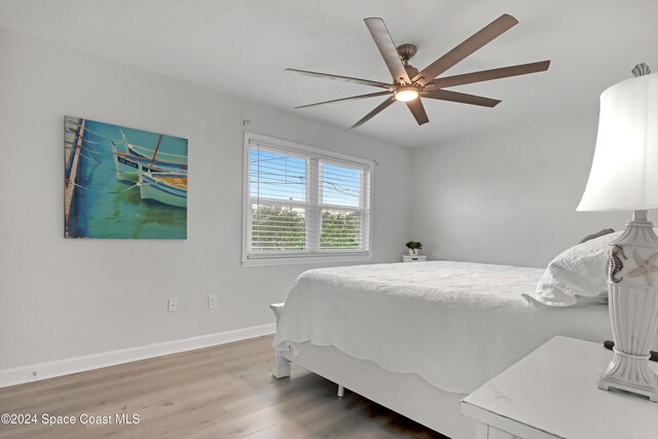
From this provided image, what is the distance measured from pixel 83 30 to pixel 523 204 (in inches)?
173

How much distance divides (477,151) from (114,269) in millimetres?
4205

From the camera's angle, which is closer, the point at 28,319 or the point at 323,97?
the point at 28,319

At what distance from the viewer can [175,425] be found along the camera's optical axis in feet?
5.92

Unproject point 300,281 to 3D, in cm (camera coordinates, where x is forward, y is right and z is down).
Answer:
(237, -19, 42)

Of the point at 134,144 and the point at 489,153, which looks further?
the point at 489,153

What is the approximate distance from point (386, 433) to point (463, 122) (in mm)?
3370

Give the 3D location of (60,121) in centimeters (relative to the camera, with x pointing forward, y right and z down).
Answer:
(246, -191, -69)

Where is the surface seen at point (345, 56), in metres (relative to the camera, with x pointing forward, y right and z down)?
(2.51, 0.12, -1.18)

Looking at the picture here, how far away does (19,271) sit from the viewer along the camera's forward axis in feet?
7.55

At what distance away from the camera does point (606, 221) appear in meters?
3.44

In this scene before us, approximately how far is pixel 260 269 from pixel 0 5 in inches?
103

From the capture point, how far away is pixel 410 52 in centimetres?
235

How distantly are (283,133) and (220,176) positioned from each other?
2.83ft

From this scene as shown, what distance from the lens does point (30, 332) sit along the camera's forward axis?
2332 mm

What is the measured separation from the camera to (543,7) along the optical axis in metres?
1.94

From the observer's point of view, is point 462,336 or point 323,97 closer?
point 462,336

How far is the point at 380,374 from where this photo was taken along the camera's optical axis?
5.96 feet

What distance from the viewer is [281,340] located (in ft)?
7.75

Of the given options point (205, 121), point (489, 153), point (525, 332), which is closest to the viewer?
point (525, 332)

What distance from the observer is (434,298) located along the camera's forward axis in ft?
5.38

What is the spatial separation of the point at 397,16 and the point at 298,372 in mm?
2435

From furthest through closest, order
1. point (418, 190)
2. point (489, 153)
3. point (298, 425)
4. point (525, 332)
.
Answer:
point (418, 190)
point (489, 153)
point (298, 425)
point (525, 332)
